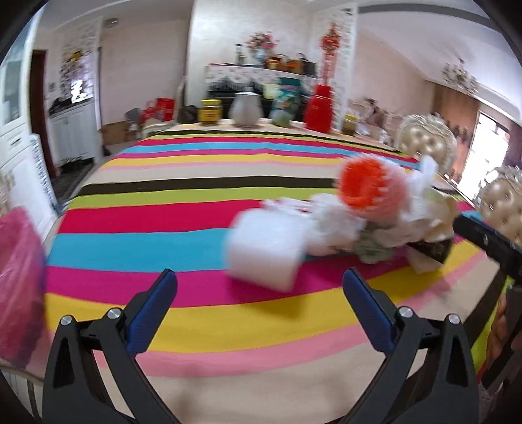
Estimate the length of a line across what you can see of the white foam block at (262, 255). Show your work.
Real size ≈ 7.6 cm
Edges: (255, 283), (276, 210)
Size in pixels = √((276 − 255)² + (283 − 210)²) = 76 px
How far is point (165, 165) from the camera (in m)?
0.401
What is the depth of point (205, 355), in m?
0.125
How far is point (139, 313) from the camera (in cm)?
6.6
